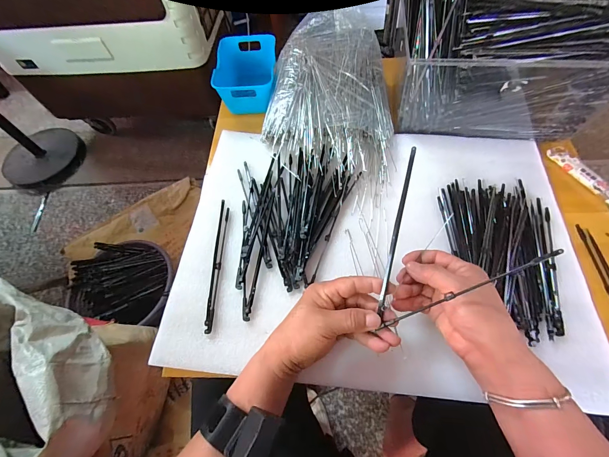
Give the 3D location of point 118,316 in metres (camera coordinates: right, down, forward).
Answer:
(-0.501, 0.237, 0.802)

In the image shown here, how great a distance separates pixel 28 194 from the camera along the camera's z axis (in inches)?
44.78

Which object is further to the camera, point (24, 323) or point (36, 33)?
point (36, 33)

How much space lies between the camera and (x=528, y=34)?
387mm

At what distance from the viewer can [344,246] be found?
40.4cm

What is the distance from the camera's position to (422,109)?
466mm

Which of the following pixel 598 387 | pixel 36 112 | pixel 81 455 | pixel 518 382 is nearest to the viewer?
pixel 518 382

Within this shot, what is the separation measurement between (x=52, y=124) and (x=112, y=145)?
27.8 centimetres

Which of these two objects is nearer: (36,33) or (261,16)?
(36,33)

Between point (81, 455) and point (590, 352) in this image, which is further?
point (81, 455)

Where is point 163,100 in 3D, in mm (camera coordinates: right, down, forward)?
(-579, -527, 1221)

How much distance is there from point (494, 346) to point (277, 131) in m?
0.388

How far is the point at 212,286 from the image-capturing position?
382 mm

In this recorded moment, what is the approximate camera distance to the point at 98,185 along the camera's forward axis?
3.766 ft

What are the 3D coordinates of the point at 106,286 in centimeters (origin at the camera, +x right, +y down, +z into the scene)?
(-53.9, 15.7, 80.8)

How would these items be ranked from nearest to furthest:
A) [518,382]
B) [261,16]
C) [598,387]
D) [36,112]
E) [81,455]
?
[518,382] < [598,387] < [81,455] < [261,16] < [36,112]

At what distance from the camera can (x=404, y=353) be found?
0.342 meters

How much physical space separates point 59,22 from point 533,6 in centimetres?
110.8

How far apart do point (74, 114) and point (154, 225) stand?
1.842 feet

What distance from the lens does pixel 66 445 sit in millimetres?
382

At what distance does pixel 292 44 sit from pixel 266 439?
0.561 m

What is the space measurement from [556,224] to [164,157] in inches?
49.96

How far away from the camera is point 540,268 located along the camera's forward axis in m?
0.365
